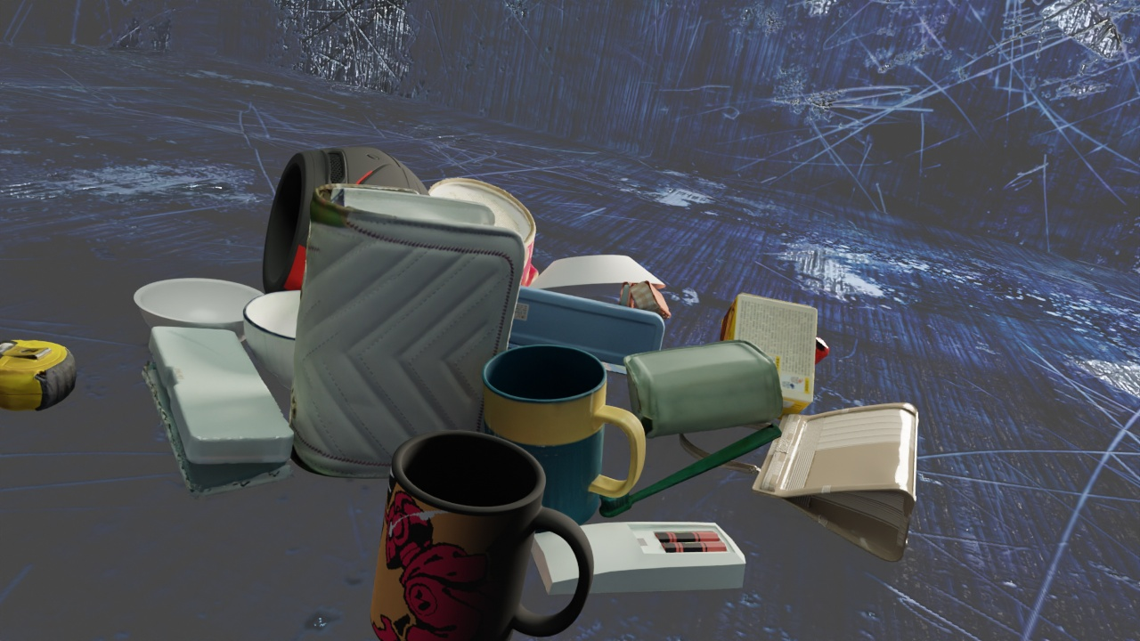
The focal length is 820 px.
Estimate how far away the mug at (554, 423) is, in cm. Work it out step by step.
Opposite edges: (509, 349), (616, 499)
Actual size ≈ 12.6 cm
Apparent size = √((616 - 509)² + (499 - 349)²) = 184 px
Depth = focal length × actual size / apparent size = 820 × 12.6 / 184 = 56.2 cm
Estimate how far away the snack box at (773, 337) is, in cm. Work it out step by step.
Opposite edges: (784, 301), (785, 414)
Actual size ≈ 11.4 cm
Apparent size = √((785 - 784)² + (414 - 301)²) = 113 px
Depth = focal length × actual size / apparent size = 820 × 11.4 / 113 = 82.7 cm
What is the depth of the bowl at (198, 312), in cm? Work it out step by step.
Opposite edges: (133, 295), (243, 311)
Actual size ≈ 9.9 cm
Apparent size = √((243 - 133)² + (311 - 295)²) = 111 px
Depth = focal length × actual size / apparent size = 820 × 9.9 / 111 = 73.1 cm
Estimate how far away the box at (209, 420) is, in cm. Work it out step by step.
Opposite edges: (186, 326), (248, 486)
Actual size ≈ 12.6 cm
Apparent size = √((248 - 186)² + (486 - 326)²) = 172 px
Depth = focal length × actual size / apparent size = 820 × 12.6 / 172 = 60.1 cm
